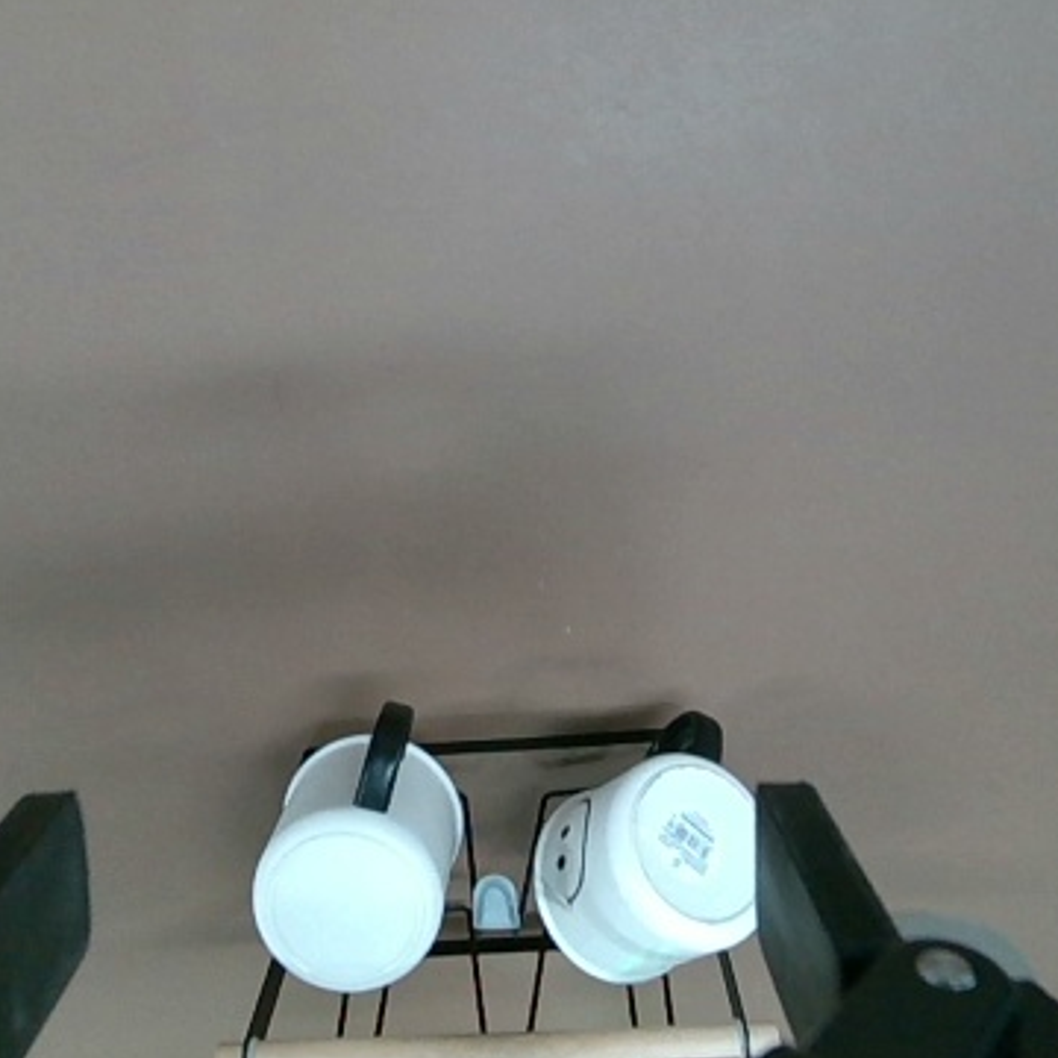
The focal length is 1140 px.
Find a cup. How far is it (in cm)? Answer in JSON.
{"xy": [368, 830], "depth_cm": 50.2}
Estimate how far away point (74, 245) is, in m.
0.601
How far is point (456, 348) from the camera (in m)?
0.607
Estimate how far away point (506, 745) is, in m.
0.645
